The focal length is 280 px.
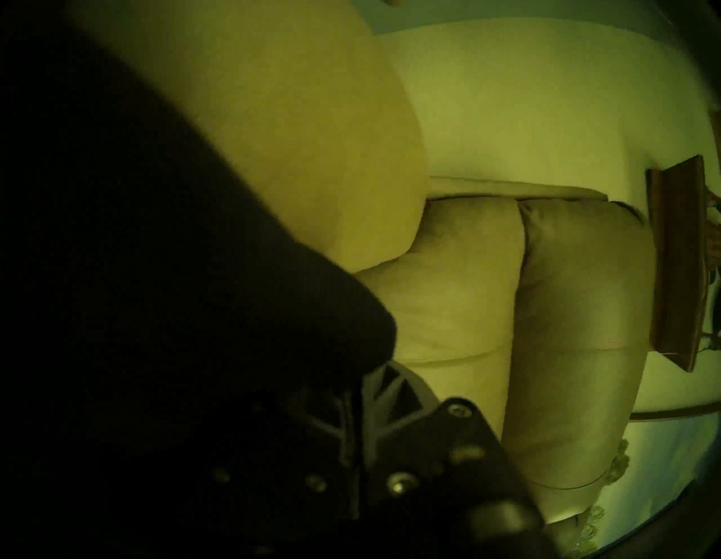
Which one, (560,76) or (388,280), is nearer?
(388,280)

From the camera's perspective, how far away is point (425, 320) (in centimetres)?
39.7

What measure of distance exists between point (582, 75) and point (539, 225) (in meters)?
0.861

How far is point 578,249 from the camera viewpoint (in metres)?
0.392

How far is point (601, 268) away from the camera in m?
0.381

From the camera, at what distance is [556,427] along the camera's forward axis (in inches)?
16.71

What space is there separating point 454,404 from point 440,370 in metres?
0.348

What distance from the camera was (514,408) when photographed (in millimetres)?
477

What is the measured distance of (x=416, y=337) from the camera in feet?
1.302

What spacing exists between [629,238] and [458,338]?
13.38 inches

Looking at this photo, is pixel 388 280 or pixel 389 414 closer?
pixel 389 414

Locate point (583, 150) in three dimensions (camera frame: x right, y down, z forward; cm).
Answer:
(75.2, -42.5, 78.1)

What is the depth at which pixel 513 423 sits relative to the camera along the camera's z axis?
479 mm

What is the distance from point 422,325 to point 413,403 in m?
0.320

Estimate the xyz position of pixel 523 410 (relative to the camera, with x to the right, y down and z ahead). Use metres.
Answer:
(0.305, 0.245, 0.466)

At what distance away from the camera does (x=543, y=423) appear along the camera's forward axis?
439 mm

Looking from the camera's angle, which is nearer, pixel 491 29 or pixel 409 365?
pixel 409 365

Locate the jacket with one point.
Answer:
(156, 272)
